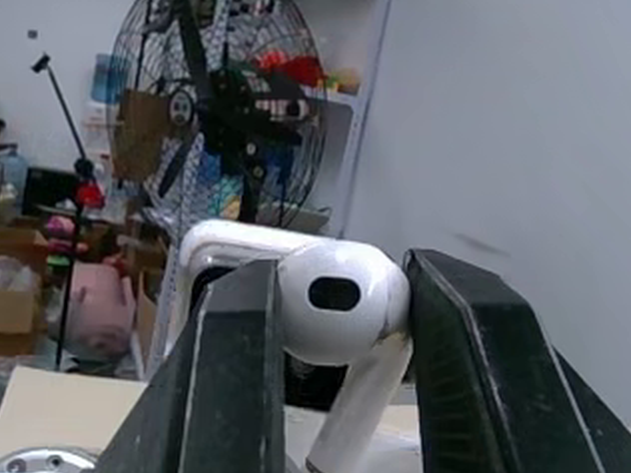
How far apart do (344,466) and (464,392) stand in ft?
0.237

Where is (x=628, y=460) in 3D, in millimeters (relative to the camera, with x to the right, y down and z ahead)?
(26, 18, 65)

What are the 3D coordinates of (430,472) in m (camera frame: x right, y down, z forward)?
(0.012, 0.024, 0.082)

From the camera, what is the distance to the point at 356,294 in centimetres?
10.0

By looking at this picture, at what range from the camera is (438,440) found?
0.261ft

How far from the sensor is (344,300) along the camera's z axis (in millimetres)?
100

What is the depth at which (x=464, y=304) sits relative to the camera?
0.261 ft

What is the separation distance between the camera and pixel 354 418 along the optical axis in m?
0.122

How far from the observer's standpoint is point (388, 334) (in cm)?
10.1

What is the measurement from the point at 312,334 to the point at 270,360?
0.088 ft

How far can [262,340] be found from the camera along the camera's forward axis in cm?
7.4

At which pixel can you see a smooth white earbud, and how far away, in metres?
[338,318], 0.098 metres

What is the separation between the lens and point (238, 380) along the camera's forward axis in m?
0.068
